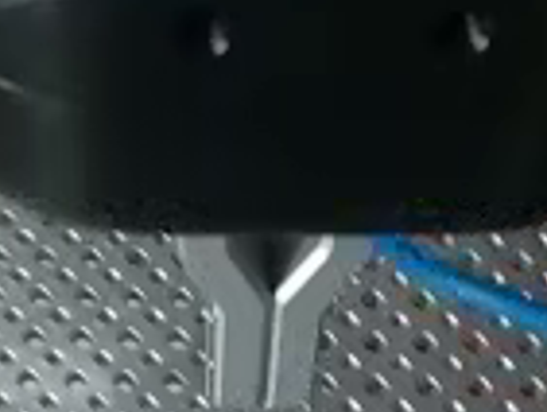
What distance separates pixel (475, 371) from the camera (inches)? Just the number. 18.5
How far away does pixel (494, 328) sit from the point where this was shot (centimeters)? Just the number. 48.0
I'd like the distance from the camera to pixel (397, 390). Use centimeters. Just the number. 46.4
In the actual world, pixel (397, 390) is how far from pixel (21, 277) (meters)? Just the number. 0.165
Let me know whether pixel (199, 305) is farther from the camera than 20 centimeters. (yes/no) Yes.
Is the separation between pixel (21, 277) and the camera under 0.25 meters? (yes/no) No.
